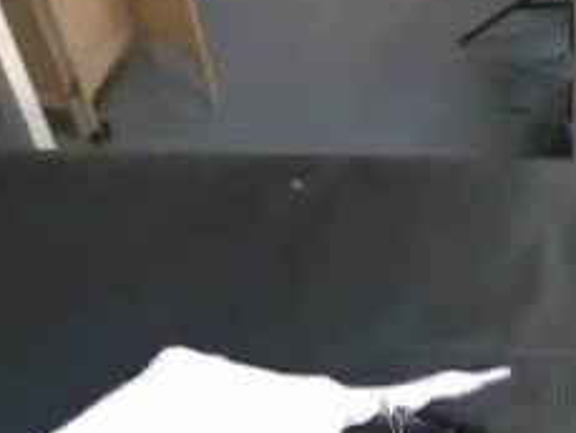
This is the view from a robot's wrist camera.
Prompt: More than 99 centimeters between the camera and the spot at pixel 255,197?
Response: no

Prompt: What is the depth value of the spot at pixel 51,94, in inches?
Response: Close to 85.9 inches.

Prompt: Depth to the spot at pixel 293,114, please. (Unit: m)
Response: That's 2.179 meters.

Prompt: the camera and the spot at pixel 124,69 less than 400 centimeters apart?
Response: yes

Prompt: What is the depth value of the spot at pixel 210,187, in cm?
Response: Maybe 45.3 centimeters.

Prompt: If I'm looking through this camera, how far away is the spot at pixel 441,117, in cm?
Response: Somewhere near 201.9 centimeters.

